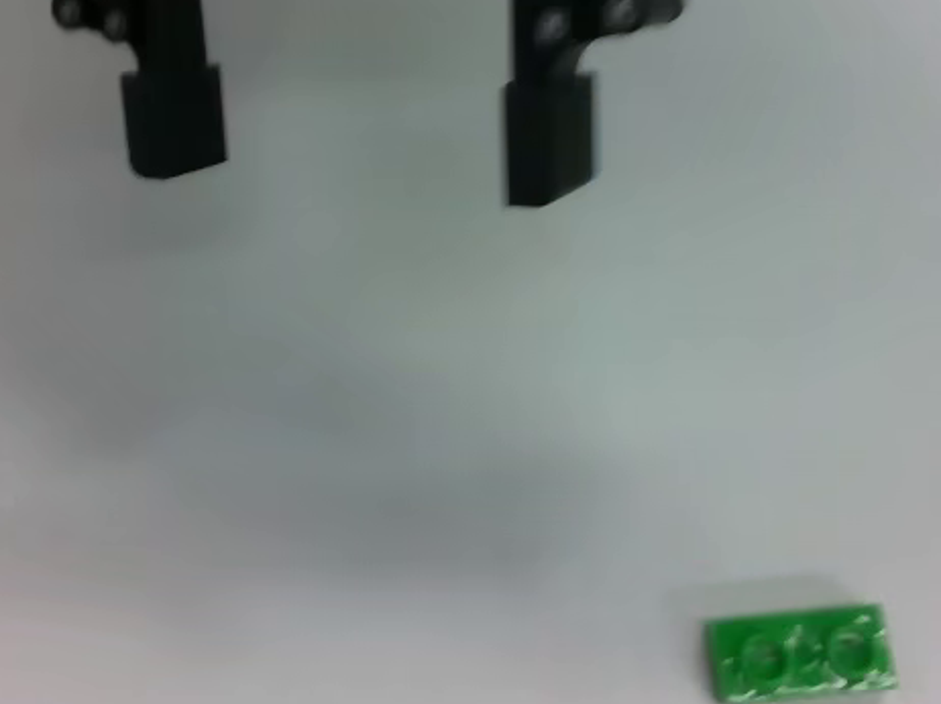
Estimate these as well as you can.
[request] Quick check: width of the flat green brick at (799,660)? Answer in a sentence.
[reply] A grasp on the flat green brick at (799,660) requires a jaw opening of about 1.6 cm.
[request] How big is the flat green brick at (799,660) along its longest side? Answer in a sentence.
[reply] The true length of the flat green brick at (799,660), not its pixel size, is 3.3 cm.
[request] How far is the flat green brick at (799,660) from me, looking through this camera? Answer in a sentence.
[reply] The flat green brick at (799,660) sits 23.0 cm from the camera.
